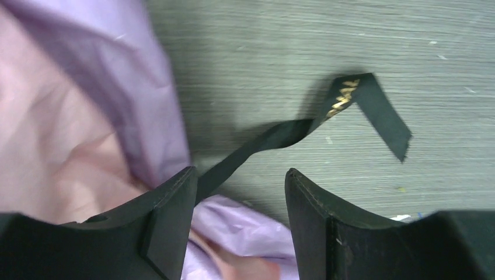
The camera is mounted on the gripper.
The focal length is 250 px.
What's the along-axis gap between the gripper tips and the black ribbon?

Approx. 8.0 cm

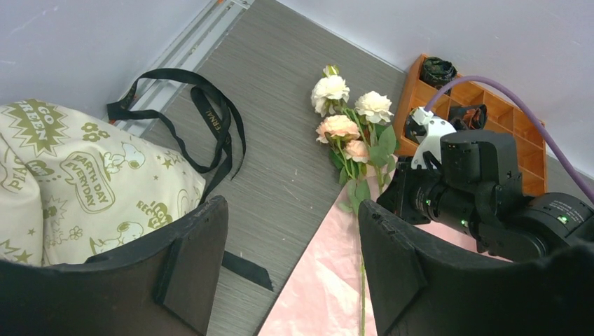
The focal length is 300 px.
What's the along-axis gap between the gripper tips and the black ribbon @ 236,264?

Approx. 9.4 cm

